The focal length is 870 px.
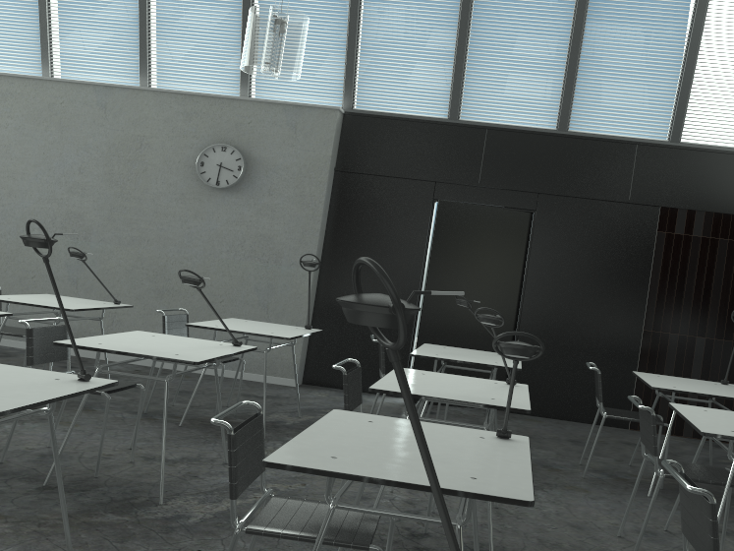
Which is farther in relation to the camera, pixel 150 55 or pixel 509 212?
pixel 150 55

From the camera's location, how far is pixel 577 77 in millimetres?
7523

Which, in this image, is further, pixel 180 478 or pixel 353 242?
pixel 353 242

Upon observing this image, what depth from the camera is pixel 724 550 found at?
4.24 metres

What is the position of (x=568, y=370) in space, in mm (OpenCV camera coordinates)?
(1790, 843, 7683)

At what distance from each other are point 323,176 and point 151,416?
9.38 feet

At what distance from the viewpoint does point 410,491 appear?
471 cm

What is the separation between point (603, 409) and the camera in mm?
5574

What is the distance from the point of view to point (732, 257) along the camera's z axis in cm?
742

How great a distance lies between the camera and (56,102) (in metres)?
8.30

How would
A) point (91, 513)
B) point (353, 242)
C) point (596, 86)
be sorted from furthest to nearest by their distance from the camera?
point (353, 242) > point (596, 86) > point (91, 513)

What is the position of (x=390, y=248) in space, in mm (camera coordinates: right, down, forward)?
(217, -247, 7950)

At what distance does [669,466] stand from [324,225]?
568 centimetres

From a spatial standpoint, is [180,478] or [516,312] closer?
[180,478]

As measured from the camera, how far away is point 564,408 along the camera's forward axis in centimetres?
769

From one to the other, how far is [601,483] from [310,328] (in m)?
2.29

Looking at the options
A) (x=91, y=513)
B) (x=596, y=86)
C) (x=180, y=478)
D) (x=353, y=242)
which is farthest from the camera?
(x=353, y=242)

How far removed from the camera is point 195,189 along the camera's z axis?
8045 millimetres

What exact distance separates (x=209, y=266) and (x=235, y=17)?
2.29 meters

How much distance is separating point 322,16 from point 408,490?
186 inches

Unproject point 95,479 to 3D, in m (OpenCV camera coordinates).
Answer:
(-1.29, 0.97, 4.30)

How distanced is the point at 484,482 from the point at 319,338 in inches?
229

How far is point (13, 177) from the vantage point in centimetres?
835
